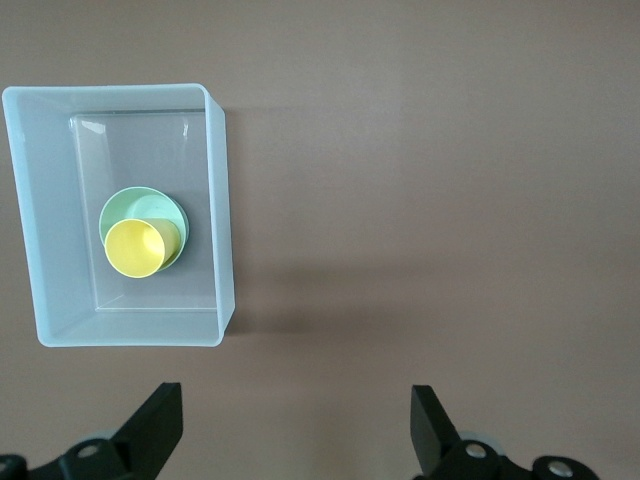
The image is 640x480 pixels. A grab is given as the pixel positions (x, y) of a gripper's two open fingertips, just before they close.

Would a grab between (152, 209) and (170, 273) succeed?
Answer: Yes

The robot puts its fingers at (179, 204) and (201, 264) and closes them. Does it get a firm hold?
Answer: No

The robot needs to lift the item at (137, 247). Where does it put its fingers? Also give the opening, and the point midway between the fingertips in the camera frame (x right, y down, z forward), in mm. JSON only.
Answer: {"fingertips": [[135, 212], [163, 273]], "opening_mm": 90, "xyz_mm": [-239, -1, 531]}

